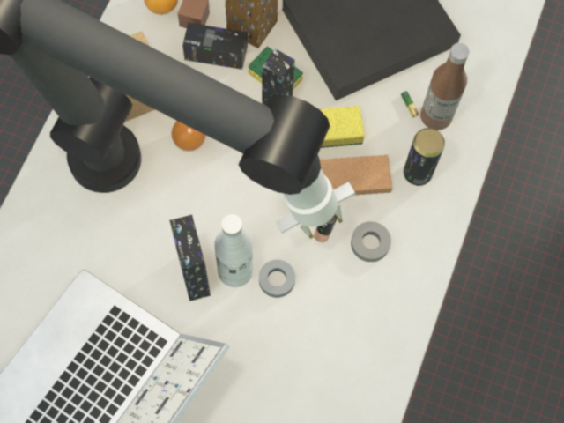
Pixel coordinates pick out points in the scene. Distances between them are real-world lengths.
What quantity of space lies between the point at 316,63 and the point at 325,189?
0.405 meters

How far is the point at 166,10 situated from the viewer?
185.2 centimetres

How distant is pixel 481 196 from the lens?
8.302 ft

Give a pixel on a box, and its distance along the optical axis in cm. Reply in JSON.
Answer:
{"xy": [359, 174], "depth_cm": 175.3}

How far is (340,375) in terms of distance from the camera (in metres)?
1.646

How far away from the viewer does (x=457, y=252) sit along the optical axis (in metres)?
1.728

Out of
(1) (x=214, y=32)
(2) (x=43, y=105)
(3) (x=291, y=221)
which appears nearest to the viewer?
(3) (x=291, y=221)

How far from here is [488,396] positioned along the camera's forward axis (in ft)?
7.705

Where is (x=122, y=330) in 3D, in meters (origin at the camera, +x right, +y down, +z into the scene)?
(-0.263, 0.196, 1.653)

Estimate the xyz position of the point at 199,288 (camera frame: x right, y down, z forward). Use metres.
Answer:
(-0.135, 0.126, 1.634)

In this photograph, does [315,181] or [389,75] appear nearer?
[315,181]

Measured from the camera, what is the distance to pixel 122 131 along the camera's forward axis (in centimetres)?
175.9

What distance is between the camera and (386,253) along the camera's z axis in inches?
67.30

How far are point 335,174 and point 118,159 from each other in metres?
0.377

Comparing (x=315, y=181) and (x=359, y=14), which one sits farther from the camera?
(x=359, y=14)

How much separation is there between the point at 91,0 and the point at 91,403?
1428 mm

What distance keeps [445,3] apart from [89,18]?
0.810 meters

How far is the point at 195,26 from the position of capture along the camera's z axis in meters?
1.815
